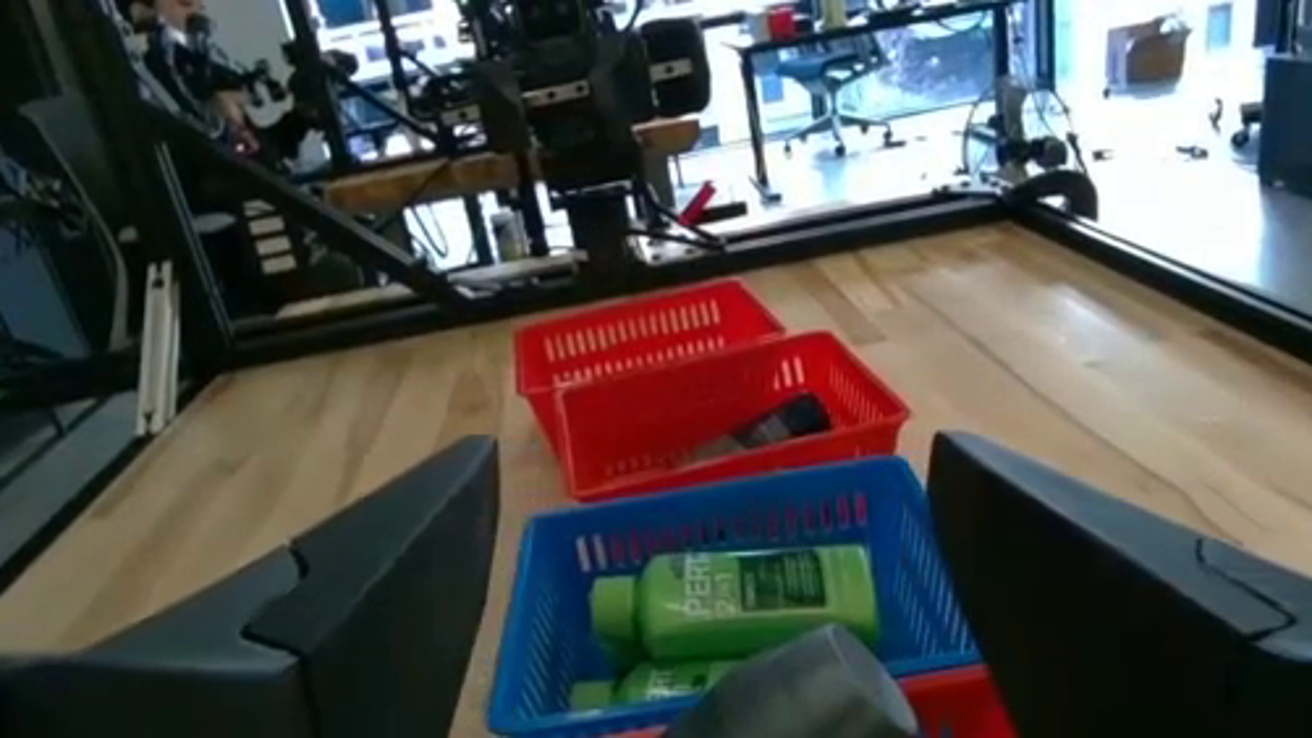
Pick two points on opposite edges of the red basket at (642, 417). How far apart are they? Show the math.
Real span ≈ 16.8 cm
Edges: (563, 439), (884, 387)
Span in pixels = √((884 - 563)² + (439 - 387)²) = 325 px
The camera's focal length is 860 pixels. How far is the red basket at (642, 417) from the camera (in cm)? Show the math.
Distance from the camera = focal length × real span / span in pixels = 860 × 16.8 / 325 = 44.5 cm
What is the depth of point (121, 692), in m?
0.04
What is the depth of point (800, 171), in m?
3.85
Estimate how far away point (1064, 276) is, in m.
0.63
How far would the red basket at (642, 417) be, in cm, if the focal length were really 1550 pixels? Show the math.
Distance from the camera = focal length × real span / span in pixels = 1550 × 16.8 / 325 = 80.1 cm
